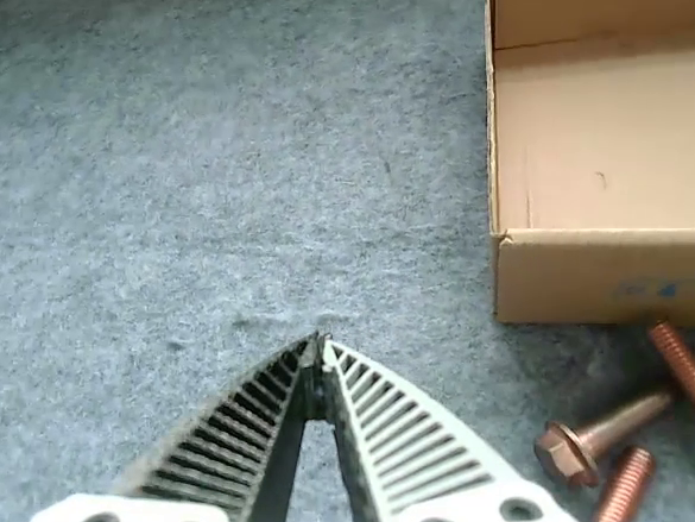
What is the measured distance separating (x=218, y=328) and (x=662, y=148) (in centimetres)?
18.6

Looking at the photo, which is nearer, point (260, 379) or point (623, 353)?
point (260, 379)

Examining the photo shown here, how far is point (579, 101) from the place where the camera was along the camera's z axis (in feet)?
0.744

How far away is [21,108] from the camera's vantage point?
331 mm

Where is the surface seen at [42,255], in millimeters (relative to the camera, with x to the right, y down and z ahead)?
(-147, -3, 260)

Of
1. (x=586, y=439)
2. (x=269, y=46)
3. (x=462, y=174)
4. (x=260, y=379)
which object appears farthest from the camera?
(x=269, y=46)

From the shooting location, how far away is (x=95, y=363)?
22.0 centimetres

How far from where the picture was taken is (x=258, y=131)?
26.9 centimetres

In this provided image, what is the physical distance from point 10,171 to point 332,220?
0.197m

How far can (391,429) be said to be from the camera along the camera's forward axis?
0.096 metres

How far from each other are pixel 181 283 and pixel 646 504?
185 mm

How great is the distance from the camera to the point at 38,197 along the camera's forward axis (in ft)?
0.929

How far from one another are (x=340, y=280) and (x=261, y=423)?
4.54 inches

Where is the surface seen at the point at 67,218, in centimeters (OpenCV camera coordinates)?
(-14.0, -2.1, 27.0)

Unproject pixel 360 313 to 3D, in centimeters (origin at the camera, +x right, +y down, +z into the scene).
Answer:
(0.5, 2.0, 20.2)

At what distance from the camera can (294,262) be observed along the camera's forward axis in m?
0.222

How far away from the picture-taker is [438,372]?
183mm

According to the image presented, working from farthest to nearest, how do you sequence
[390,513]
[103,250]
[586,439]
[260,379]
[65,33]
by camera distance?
[65,33], [103,250], [586,439], [260,379], [390,513]

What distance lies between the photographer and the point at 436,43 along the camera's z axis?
27.2cm

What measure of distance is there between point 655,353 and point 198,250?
0.590 feet

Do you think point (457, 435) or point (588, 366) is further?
point (588, 366)

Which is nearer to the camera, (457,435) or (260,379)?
(457,435)

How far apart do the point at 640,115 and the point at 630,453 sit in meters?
0.135
